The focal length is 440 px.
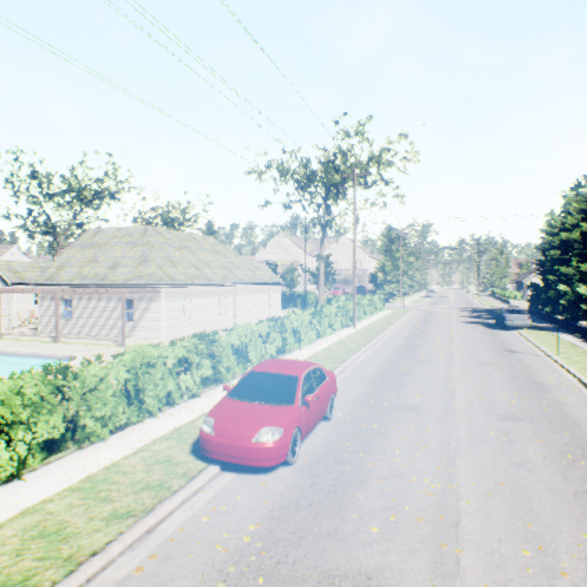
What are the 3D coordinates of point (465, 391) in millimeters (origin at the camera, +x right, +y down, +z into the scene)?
(5789, 3281, 14974)

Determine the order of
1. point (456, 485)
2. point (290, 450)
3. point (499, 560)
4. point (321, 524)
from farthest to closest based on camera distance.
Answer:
point (290, 450) > point (456, 485) > point (321, 524) > point (499, 560)

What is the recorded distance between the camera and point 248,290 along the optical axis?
3915 cm

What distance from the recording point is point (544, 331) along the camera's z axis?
31154 millimetres

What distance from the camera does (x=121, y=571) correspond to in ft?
19.2

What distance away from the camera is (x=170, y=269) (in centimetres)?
2982

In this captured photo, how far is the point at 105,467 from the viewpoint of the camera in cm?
873

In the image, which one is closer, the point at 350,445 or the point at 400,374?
the point at 350,445

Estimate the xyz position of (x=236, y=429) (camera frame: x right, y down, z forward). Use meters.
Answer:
(-1.11, 2.63, 8.63)

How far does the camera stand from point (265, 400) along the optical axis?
9.62 meters

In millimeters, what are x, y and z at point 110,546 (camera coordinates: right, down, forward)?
(-2509, 3455, 6176)

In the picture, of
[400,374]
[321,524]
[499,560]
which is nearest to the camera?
[499,560]

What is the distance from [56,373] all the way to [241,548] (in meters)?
5.98

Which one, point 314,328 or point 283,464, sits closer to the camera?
point 283,464

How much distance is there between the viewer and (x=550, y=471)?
28.7ft

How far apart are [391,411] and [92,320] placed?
2330cm

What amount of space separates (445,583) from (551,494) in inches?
136

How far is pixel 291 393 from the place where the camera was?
32.0 ft

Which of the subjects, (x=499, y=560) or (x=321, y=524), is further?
(x=321, y=524)

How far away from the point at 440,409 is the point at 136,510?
8891 mm

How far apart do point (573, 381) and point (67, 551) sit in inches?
668

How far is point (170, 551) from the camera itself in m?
6.24

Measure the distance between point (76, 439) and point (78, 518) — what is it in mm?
3889
